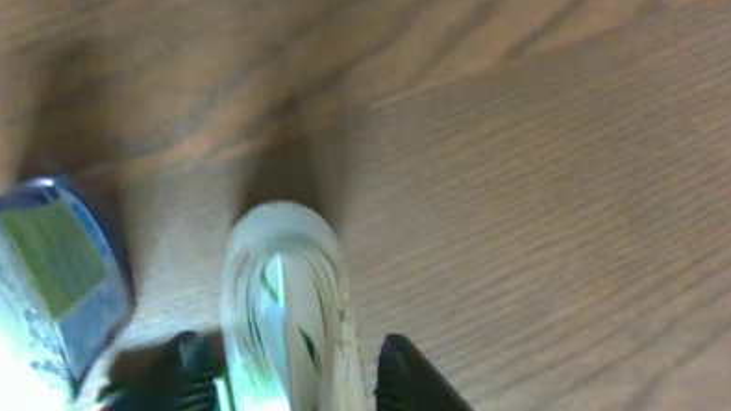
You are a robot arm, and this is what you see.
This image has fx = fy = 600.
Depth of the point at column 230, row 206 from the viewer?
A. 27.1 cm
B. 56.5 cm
A.
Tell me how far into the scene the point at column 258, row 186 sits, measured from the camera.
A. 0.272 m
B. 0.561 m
A.
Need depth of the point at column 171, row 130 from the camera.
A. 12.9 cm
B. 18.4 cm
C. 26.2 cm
C.
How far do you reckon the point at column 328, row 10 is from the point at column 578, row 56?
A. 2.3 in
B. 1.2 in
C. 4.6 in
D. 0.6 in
C.
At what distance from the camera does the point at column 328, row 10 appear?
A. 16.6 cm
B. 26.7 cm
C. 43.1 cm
B.
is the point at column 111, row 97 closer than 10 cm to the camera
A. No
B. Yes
A.
